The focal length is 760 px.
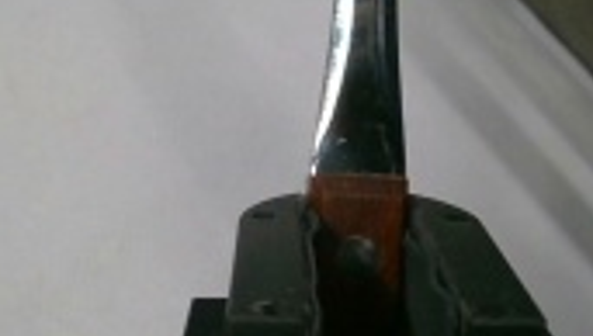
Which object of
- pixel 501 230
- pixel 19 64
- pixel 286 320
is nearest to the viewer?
pixel 286 320

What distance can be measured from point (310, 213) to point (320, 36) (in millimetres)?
113

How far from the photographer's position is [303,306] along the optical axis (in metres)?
0.070

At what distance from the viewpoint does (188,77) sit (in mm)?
193

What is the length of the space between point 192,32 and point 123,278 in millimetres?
67

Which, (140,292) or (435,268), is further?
(140,292)

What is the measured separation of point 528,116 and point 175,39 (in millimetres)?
91

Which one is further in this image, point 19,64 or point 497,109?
point 19,64

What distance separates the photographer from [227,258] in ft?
0.566

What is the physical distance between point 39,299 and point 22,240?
1.6 cm

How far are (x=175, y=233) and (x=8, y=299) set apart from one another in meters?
0.042

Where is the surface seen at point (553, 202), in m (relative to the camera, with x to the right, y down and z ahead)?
(0.057, 0.008, 0.170)

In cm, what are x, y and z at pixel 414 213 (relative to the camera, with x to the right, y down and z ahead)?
(1.4, 0.5, 8.8)

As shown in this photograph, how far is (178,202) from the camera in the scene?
18.0 cm

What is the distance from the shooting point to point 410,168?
6.98 inches

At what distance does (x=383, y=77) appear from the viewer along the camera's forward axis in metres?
0.084

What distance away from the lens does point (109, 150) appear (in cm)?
18.7

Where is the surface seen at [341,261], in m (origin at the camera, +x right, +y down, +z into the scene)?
(0.005, 0.011, 0.085)

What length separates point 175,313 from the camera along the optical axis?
0.169m

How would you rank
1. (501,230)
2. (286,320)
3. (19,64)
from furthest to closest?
(19,64), (501,230), (286,320)

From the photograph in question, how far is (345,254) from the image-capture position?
8.5 cm

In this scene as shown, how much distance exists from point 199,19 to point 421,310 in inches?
5.44

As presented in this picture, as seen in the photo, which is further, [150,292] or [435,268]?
[150,292]
